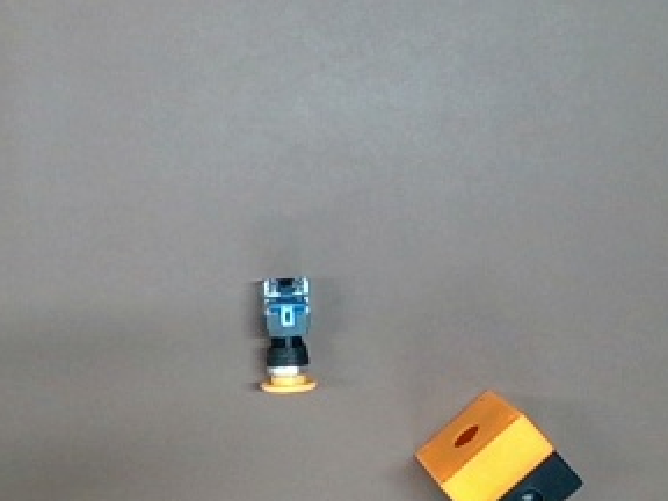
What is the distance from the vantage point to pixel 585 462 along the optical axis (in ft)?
2.218

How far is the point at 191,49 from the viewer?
611 mm

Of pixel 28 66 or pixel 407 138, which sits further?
pixel 407 138

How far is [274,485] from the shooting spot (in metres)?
0.643

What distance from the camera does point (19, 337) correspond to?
608 millimetres

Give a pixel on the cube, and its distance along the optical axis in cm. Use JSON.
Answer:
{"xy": [497, 467], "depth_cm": 58.8}

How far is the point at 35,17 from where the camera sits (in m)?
0.595

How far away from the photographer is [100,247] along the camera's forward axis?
612mm

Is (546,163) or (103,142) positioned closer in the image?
(103,142)

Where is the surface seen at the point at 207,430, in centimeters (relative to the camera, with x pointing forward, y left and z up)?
(63.3, 9.1, -12.9)

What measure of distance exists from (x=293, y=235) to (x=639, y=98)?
0.841 ft

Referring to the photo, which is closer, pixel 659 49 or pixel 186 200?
pixel 186 200

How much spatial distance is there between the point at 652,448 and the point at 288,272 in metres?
0.301

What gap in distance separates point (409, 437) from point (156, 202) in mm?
247

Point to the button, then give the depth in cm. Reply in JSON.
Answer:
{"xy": [286, 346], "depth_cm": 60.3}

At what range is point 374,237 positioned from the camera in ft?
2.097

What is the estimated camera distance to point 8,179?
600mm

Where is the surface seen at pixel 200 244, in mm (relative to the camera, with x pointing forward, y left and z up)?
(622, 94, 4)

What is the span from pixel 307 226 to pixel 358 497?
0.202 m
